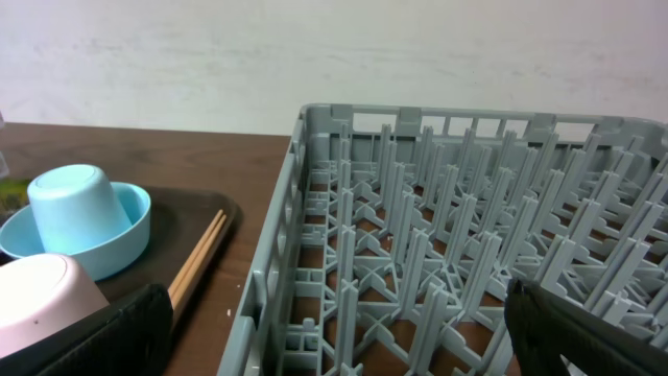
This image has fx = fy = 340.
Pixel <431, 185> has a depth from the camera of 0.41 meters.
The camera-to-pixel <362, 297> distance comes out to 0.29 meters.
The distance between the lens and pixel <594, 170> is 0.45 meters.
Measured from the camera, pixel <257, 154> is 0.53 meters away.
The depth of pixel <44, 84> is 0.57 meters.
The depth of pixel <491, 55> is 0.50 meters.
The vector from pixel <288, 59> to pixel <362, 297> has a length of 0.39 meters.
